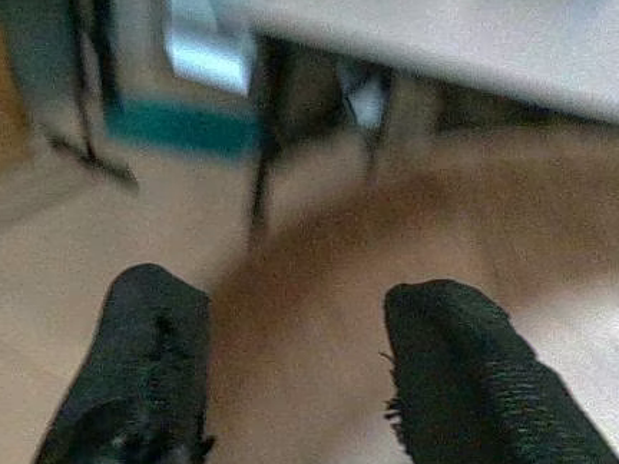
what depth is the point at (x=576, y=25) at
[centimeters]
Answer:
89.6cm.
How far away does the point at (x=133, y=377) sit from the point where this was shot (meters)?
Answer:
0.065m.
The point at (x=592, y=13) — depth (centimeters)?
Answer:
94.2cm.
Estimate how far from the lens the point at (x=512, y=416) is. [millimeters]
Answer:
67mm.
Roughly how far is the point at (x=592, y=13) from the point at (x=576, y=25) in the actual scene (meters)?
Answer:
0.071m.
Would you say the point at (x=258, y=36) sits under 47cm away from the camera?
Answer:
Nope.
